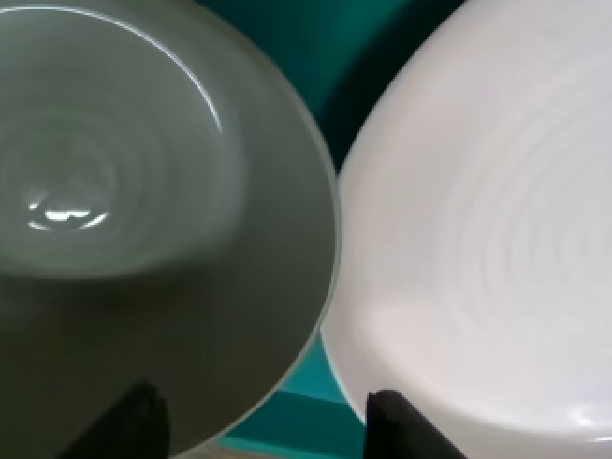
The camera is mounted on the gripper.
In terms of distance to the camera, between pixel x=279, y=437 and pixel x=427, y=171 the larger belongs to pixel x=279, y=437.
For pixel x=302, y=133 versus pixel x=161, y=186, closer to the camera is pixel x=302, y=133.
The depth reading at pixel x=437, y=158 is 160 mm.
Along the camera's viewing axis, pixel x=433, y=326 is 188 mm out.
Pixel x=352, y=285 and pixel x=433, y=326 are 33 mm apart.
